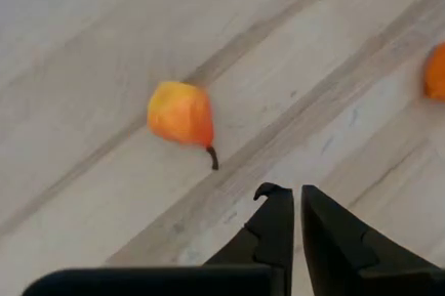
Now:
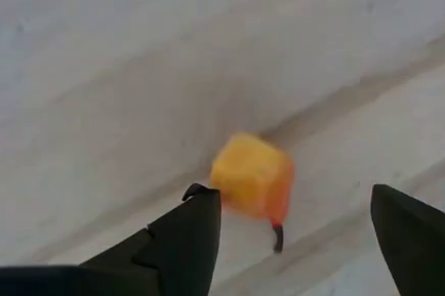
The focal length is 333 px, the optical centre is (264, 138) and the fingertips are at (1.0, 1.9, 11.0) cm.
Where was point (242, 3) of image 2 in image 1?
out of view
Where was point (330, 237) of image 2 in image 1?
[254, 151]
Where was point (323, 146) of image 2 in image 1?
[232, 82]
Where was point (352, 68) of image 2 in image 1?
[240, 19]
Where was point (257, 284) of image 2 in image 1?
[205, 197]
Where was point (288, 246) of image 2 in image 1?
[223, 163]
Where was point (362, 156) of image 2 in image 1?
[264, 85]
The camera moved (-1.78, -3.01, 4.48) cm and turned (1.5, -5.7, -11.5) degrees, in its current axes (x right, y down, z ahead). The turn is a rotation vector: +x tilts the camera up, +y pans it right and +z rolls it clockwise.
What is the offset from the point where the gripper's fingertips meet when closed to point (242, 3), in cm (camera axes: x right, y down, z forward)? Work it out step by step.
Same point in image 1: out of view, so can't triangulate
Depth by eye ≈ 12.8 cm
Right of the camera = (x − centre x) × depth / focal length = (242 − 264) × 12.8 / 333 = -0.8 cm
Down from the camera = (y − centre y) × depth / focal length = (3 − 138) × 12.8 / 333 = -5.2 cm
From the fingertips = (right, down, depth) − fingertips = (-0.8, -5.2, 12.8) − (1.0, 1.9, 11.0) = (-1.8, -7.1, 1.8) cm
Between the fingers? no
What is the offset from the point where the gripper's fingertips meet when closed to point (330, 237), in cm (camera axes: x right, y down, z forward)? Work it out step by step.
Same point in image 1: (254, 151)
Lens distortion: small
Corrected for the turn = (254, 151) rotated by (-1.5, 5.7, 11.5) degrees = (284, 161)
Disparity in y = 161 − 237 = -76 px
Pixels from centre = 161 − 138 = 23 px
Depth = (focal length × move down − pixels from centre × move ahead) / disparity = (333 × (-3.01) − 23 × 4.48) / (-76) = (-1002.33 − 103.04) / (-76) = -1105.37 / (-76) = 14.5 cm
Right of the camera = (x − centre x) × depth / focal length = (330 − 264) × 14.5 / 333 = 2.9 cm
Down from the camera = (y − centre y) × depth / focal length = (237 − 138) × 14.5 / 333 = 4.3 cm
From the fingertips = (right, down, depth) − fingertips = (2.9, 4.3, 14.5) − (1.0, 1.9, 11.0) = (1.9, 2.4, 3.5) cm
Between the fingers? no
